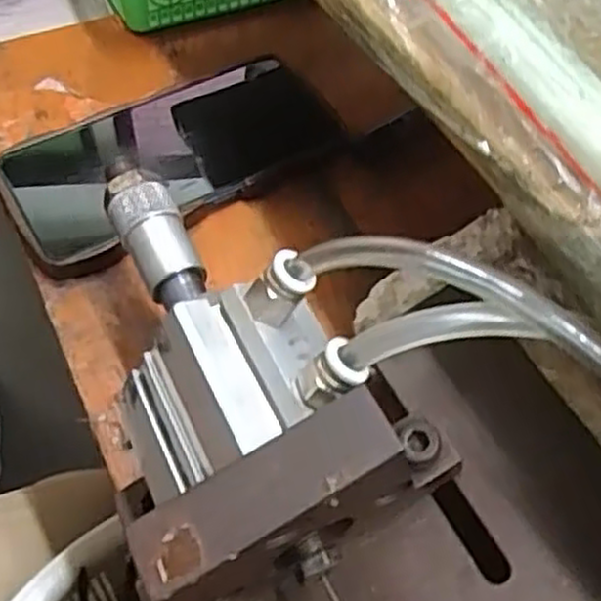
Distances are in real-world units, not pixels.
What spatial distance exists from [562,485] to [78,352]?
0.633 feet

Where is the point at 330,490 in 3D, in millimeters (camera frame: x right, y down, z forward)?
(7, 45, 193)

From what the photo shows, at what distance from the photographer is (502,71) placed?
0.219 metres

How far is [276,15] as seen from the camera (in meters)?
0.448

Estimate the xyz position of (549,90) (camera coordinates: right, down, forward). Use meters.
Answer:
(0.071, -0.061, 0.211)

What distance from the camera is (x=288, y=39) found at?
44.0 cm

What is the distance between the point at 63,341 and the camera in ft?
1.062

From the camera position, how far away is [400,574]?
0.248 m

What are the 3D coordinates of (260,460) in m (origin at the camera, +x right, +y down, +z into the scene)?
(-0.010, 0.039, 0.199)

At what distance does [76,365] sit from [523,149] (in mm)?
202

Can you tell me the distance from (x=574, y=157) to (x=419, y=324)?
6.2cm

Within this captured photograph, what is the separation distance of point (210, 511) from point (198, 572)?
13 mm

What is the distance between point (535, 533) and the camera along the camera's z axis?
0.248 metres

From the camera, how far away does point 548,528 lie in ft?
0.813

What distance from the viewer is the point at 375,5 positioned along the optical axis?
24.8cm

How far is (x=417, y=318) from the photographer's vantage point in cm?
20.6
